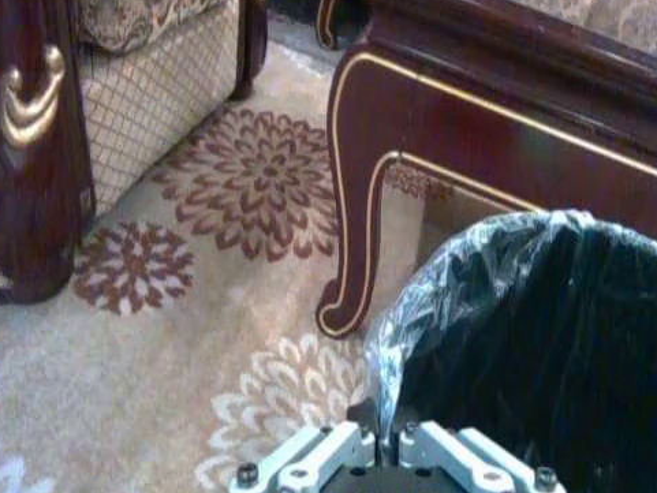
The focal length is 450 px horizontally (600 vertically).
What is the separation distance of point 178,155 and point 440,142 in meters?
0.746

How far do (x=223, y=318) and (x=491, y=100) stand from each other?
545mm

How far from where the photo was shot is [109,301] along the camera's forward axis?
2.684 ft

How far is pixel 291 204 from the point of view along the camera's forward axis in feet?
3.692

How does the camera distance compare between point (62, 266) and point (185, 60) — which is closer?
point (62, 266)

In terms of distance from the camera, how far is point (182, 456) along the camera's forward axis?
0.655 m

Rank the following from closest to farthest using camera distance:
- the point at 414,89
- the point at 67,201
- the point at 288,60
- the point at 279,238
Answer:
the point at 414,89 < the point at 67,201 < the point at 279,238 < the point at 288,60

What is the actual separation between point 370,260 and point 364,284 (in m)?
0.039

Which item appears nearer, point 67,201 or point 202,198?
point 67,201

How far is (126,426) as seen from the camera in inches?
26.40

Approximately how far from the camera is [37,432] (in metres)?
0.642

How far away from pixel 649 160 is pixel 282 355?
2.036 feet

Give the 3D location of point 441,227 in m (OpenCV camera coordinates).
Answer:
(0.306, -0.040, 1.172)

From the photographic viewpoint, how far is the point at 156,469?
63.7 centimetres

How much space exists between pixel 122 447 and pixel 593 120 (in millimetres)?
744

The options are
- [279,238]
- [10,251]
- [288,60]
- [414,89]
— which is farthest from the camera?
[288,60]

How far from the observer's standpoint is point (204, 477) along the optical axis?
0.641 meters

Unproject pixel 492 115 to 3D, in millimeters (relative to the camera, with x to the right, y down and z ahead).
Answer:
(233, -140, 617)

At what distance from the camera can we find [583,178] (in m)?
0.613

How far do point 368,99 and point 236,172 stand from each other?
587 millimetres

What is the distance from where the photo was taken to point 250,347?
2.660 ft

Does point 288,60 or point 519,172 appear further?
point 288,60

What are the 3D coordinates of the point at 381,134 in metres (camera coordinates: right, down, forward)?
(0.082, -0.128, 0.673)
